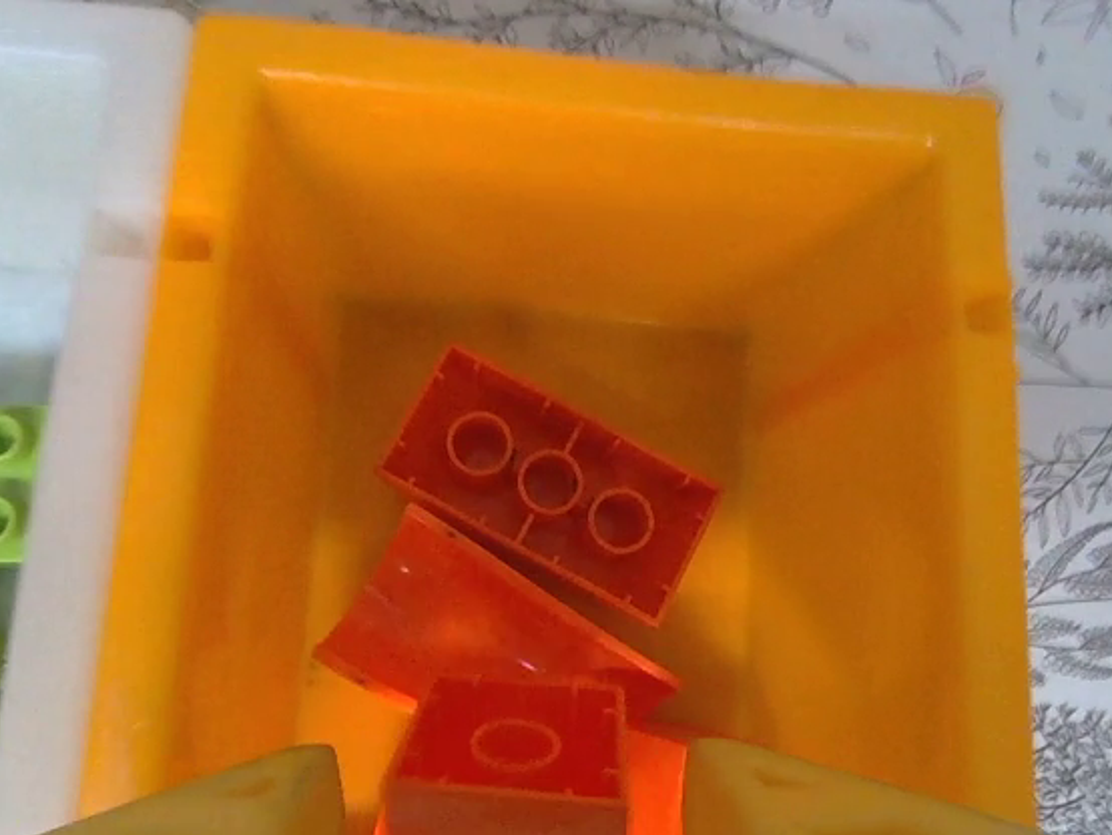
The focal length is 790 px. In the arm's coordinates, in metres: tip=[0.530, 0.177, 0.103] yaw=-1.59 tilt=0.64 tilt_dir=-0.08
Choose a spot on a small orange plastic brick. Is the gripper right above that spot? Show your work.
Small orange plastic brick: pixel (508, 773)
Spot straight below the gripper: (508, 763)
Offset right in the image ≈ 0.000 m
Offset up in the image ≈ -0.002 m
Image right, in the arm's axes = (cos(yaw), sin(yaw)) = (cos(-1.59), sin(-1.59)) = (-0.019, -1.000)
Image up, in the arm's axes = (-sin(yaw), cos(yaw)) = (1.000, -0.019)
Move = offset right × image right + offset up × image up = 0.000 × (-0.019, -1.000) + (-0.002) × (1.000, -0.019) = (-0.002, 0.000) m
Target = tip + move = (0.530, 0.177) + (-0.002, 0.000) = (0.528, 0.177) m
Distance to move = √((-0.002)² + 0.000²) = 0.002 m
Lined up (within 0.02 m)? 0.002 < 0.02, so yes
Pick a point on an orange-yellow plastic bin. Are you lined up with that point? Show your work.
Orange-yellow plastic bin: pixel (860, 402)
Spot straight below the gripper: (508, 763)
Offset right in the image ≈ 0.061 m
Offset up in the image ≈ 0.054 m
Image right, in the arm's axes = (cos(yaw), sin(yaw)) = (cos(-1.59), sin(-1.59)) = (-0.019, -1.000)
Image up, in the arm's axes = (-sin(yaw), cos(yaw)) = (1.000, -0.019)
Move = offset right × image right + offset up × image up = 0.061 × (-0.019, -1.000) + 0.054 × (1.000, -0.019) = (0.053, -0.062) m
Target = tip + move = (0.530, 0.177) + (0.053, -0.062) = (0.583, 0.115) m
Distance to move = √(0.053² + (-0.062)²) = 0.082 m
Lined up (within 0.02 m)? 0.082 ≥ 0.02, so no
